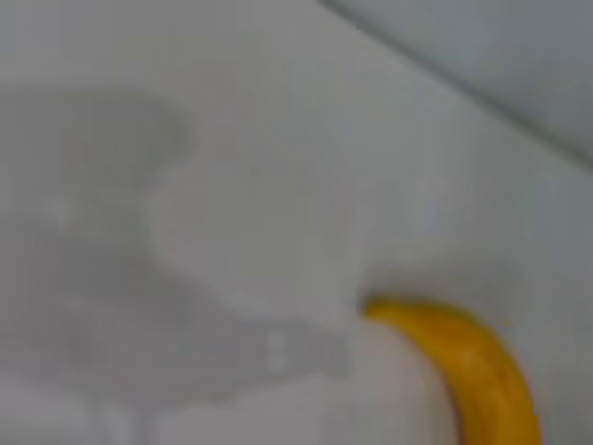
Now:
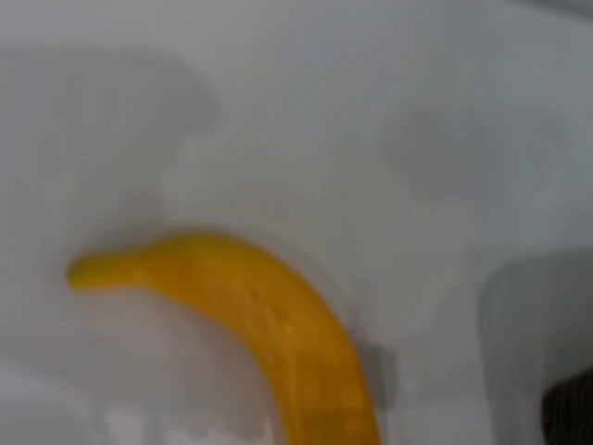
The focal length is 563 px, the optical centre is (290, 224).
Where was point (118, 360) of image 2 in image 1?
[376, 386]
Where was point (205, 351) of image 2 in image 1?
[425, 401]
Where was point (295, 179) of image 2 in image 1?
[499, 303]
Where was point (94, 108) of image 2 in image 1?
[400, 218]
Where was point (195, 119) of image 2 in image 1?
[452, 244]
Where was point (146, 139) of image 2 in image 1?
[423, 247]
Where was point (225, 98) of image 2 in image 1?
[470, 236]
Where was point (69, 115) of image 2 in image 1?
[385, 218]
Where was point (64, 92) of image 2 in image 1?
[386, 204]
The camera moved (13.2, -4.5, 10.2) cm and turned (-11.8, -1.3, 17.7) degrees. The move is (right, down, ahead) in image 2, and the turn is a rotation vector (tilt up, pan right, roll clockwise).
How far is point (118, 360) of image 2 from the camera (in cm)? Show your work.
In image 1: (376, 386)
Lens distortion: small
With the camera's turn undone = (376, 386) rotated by (11.8, 1.3, -17.7) degrees = (413, 234)
Disparity in x = 413 - 118 = 295 px
Pixels from centre = 413 - 290 = 123 px
Depth = (focal length · move right - pixels from centre · move ahead) / disparity = (563 · 13.2 - 123 · 10.2) / 295 = (7431.6 - 1254.6) / 295 = 6177 / 295 = 20.9 cm
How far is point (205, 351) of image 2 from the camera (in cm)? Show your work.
In image 1: (425, 401)
Lens distortion: small
With the camera's turn undone = (425, 401) rotated by (11.8, 1.3, -17.7) degrees = (462, 233)
Disparity in x = 462 - 205 = 257 px
Pixels from centre = 462 - 290 = 172 px
Depth = (focal length · move right - pixels from centre · move ahead) / disparity = (563 · 13.2 - 172 · 10.2) / 257 = (7431.6 - 1754.4) / 257 = 5677.2 / 257 = 22.1 cm
